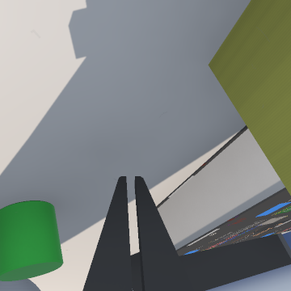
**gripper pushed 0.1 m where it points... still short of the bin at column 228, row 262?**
No

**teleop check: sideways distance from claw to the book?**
0.056 m right

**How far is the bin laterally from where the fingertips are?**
0.115 m right

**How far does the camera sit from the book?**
~0.151 m

